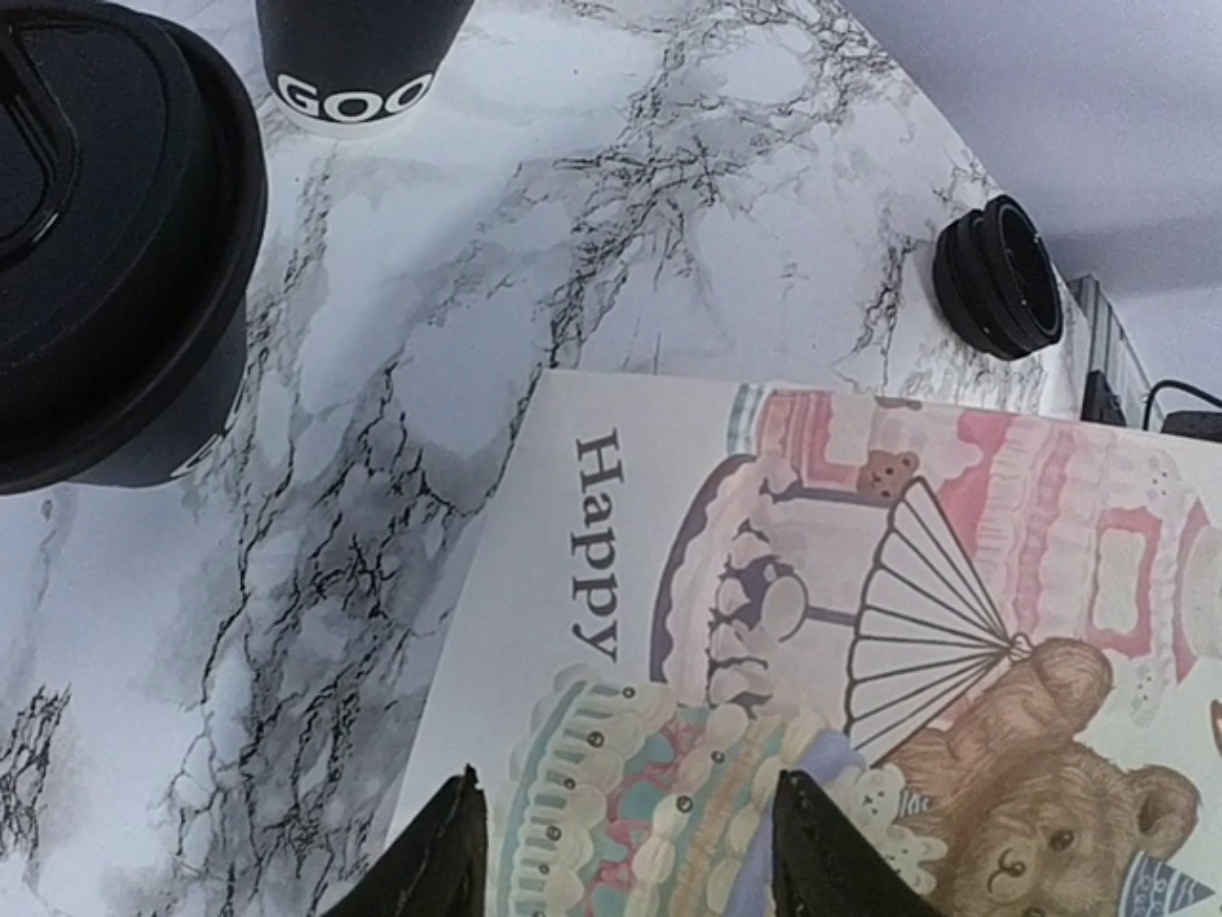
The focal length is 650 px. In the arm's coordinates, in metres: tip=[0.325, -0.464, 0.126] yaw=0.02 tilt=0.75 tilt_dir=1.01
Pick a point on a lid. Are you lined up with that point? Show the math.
Lid: at (107, 163)
Going straight down, the gripper lands at: (468, 696)
Error right in the picture ≈ -0.085 m
Error up in the picture ≈ 0.091 m
Picture right, in the arm's axes = (cos(yaw), sin(yaw)) = (cos(0.02), sin(0.02)) = (1.000, 0.020)
Picture up, in the arm's axes = (-sin(yaw), cos(yaw)) = (-0.020, 1.000)
Move = error right × picture right + error up × picture up = -0.085 × (1.000, 0.020) + 0.091 × (-0.020, 1.000) = (-0.087, 0.089) m
New position = tip + move = (0.325, -0.464) + (-0.087, 0.089) = (0.238, -0.375) m
Distance to move = √((-0.087)² + 0.089²) = 0.124 m
Lined up (within 0.02 m)? 0.124 ≥ 0.02, so no
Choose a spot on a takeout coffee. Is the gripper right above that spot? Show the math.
Takeout coffee: at (134, 190)
Going straight down, the gripper lands at: (468, 696)
Error right in the picture ≈ -0.079 m
Error up in the picture ≈ 0.087 m
Picture right, in the arm's axes = (cos(yaw), sin(yaw)) = (cos(0.02), sin(0.02)) = (1.000, 0.020)
Picture up, in the arm's axes = (-sin(yaw), cos(yaw)) = (-0.020, 1.000)
Move = error right × picture right + error up × picture up = -0.079 × (1.000, 0.020) + 0.087 × (-0.020, 1.000) = (-0.081, 0.085) m
New position = tip + move = (0.325, -0.464) + (-0.081, 0.085) = (0.244, -0.379) m
Distance to move = √((-0.081)² + 0.085²) = 0.117 m
Lined up (within 0.02 m)? 0.117 ≥ 0.02, so no
